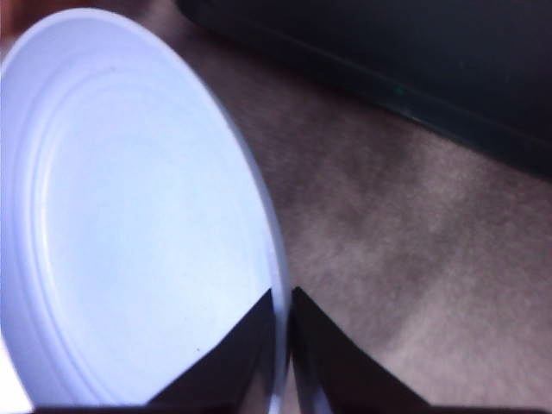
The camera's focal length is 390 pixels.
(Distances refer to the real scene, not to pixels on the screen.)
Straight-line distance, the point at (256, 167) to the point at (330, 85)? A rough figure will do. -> Approximately 7 cm
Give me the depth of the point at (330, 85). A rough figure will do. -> Approximately 16 cm
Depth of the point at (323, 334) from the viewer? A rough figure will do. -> Approximately 9 cm
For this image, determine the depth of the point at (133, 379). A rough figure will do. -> Approximately 18 cm
